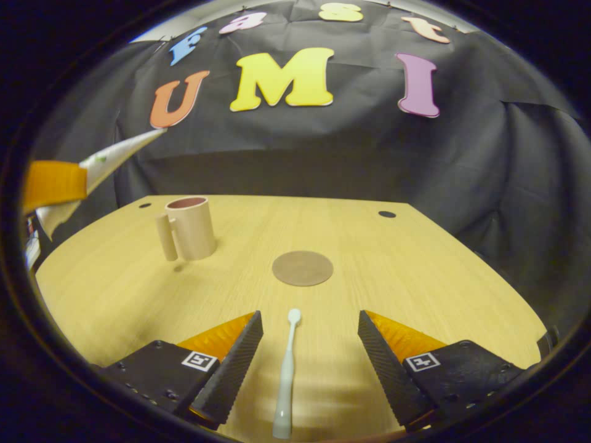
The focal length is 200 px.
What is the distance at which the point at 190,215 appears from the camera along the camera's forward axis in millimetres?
246

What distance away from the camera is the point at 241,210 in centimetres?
51.5

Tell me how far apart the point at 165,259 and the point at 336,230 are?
0.328 metres

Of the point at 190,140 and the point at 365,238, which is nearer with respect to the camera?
the point at 365,238

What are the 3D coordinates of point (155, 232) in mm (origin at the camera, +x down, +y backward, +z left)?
(24, -366, 322)

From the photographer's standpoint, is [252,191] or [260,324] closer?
[260,324]

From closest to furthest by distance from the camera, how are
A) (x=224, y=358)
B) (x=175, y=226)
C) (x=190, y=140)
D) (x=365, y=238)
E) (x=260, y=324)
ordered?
1. (x=224, y=358)
2. (x=260, y=324)
3. (x=175, y=226)
4. (x=365, y=238)
5. (x=190, y=140)

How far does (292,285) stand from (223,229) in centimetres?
22.1

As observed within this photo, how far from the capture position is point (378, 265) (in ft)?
0.891

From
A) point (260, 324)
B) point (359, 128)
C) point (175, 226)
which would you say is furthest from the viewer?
point (359, 128)

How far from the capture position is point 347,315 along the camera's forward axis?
18.3 cm

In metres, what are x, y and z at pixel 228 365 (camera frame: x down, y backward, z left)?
(0.081, -0.069, 0.036)

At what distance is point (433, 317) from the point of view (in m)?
0.160

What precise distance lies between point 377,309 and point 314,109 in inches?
24.12

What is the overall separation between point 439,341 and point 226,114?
779 mm

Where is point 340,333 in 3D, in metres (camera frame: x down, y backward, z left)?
(0.125, -0.160, -0.042)

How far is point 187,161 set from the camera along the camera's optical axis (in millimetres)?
631

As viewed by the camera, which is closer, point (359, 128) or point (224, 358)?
point (224, 358)

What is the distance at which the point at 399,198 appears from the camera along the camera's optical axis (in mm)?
593

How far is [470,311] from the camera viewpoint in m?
0.151

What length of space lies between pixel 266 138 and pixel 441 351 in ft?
2.192

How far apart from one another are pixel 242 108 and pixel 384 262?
66.7 centimetres

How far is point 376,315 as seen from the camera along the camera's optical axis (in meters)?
0.120
